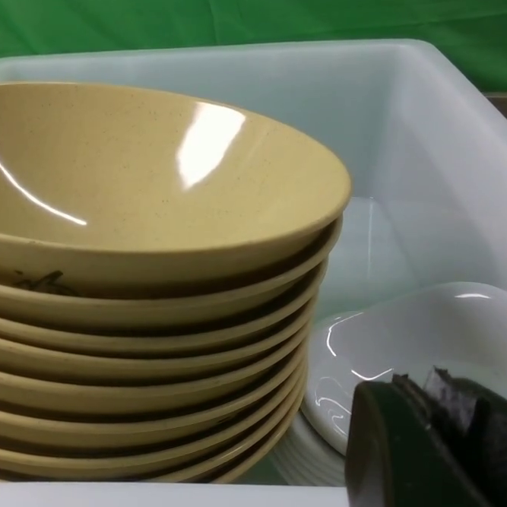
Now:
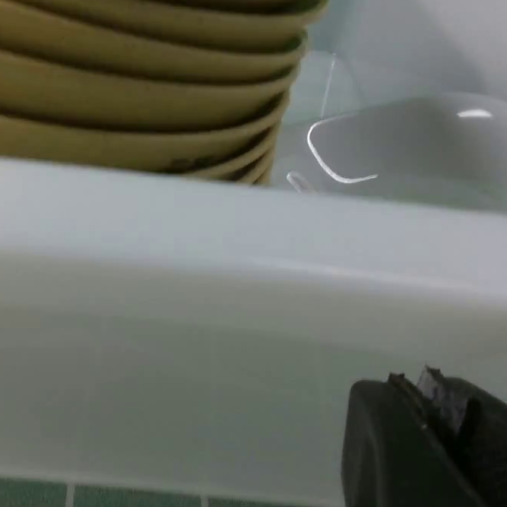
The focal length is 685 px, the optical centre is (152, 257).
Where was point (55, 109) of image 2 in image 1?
[124, 409]
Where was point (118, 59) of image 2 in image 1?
[163, 372]
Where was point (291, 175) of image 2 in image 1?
[323, 378]
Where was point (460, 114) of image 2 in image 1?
[464, 296]
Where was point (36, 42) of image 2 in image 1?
[108, 374]
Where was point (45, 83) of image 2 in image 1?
[116, 398]
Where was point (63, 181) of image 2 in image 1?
[132, 492]
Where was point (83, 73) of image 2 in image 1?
[140, 389]
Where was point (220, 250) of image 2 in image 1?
out of view
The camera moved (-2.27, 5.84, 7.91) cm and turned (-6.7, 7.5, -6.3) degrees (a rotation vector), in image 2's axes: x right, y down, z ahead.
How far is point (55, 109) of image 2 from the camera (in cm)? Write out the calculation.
Match in image 1: (124, 409)
Lens distortion: small
Corrected for the turn = (124, 409) rotated by (6.7, -7.5, 6.3) degrees = (22, 320)
Shift in y = 320 − 109 = 211 px
Pixels from centre = 320 − 257 = 63 px
Depth = (focal length × move down − pixels from centre × move ahead) ÷ shift = (685 × 5.84 − 63 × 7.91) ÷ 211 = (4000.4 − 498.33) ÷ 211 = 3502.07 ÷ 211 = 16.6 cm
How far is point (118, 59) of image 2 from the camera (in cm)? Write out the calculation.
Match in image 1: (163, 372)
Lens distortion: small
Corrected for the turn = (163, 372) rotated by (6.7, -7.5, 6.3) degrees = (65, 287)
Shift in y = 287 − 59 = 228 px
Pixels from centre = 287 − 257 = 30 px
Depth = (focal length × move down − pixels from centre × move ahead) ÷ shift = (685 × 5.84 − 30 × 7.91) ÷ 228 = (4000.4 − 237.3) ÷ 228 = 3763.1 ÷ 228 = 16.5 cm
